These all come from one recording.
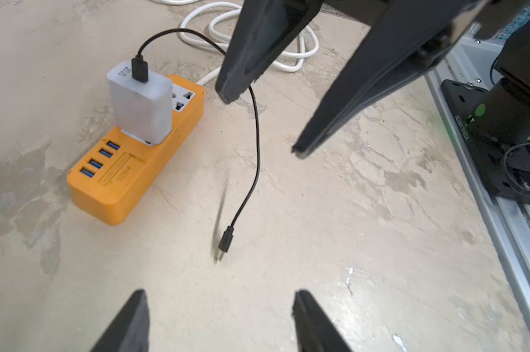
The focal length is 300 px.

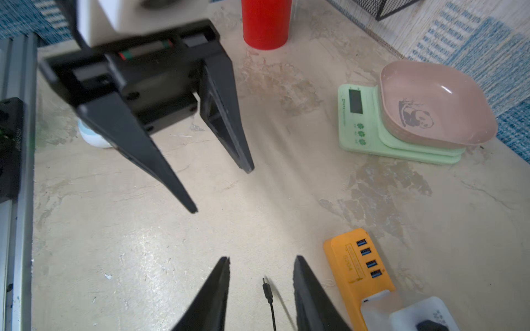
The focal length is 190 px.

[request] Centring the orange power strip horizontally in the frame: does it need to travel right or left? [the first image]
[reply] right
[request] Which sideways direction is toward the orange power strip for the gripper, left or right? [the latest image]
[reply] right
